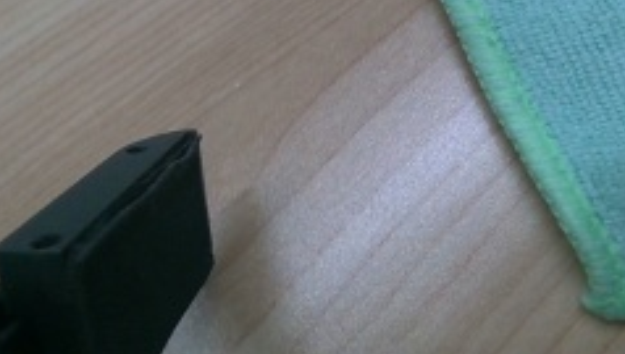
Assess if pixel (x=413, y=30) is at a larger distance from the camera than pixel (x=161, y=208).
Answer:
yes
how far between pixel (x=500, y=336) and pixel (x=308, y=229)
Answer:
0.040 metres
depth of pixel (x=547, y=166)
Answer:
0.102 metres
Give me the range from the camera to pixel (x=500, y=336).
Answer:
0.095 metres
